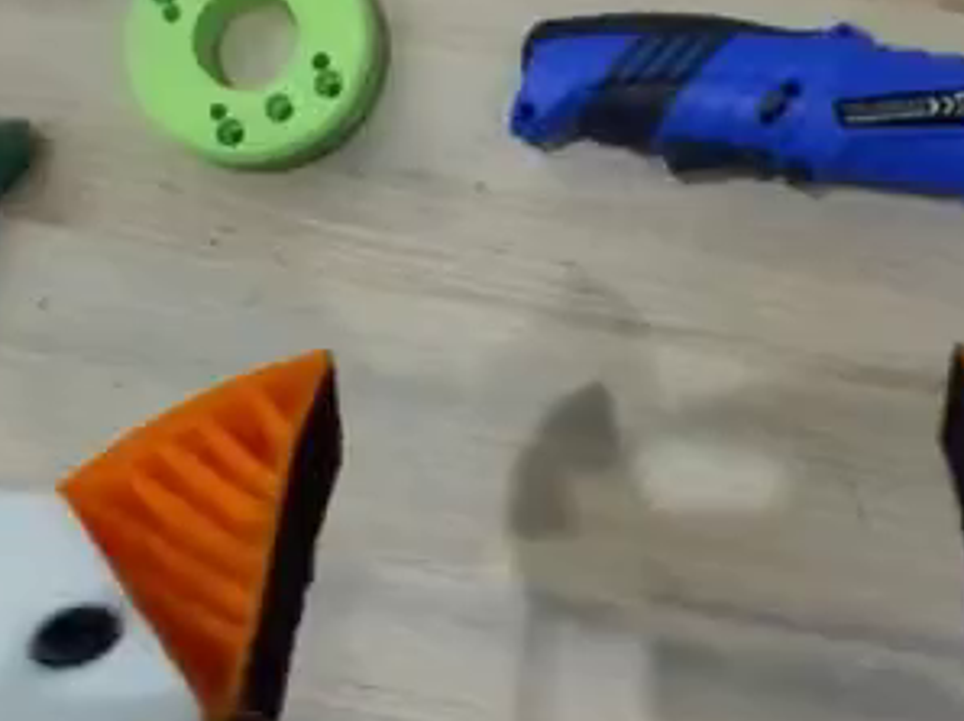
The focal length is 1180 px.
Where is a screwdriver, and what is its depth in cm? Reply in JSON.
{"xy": [823, 98], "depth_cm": 38.1}
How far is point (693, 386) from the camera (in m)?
0.42
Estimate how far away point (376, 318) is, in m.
0.42
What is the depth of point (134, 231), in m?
0.43
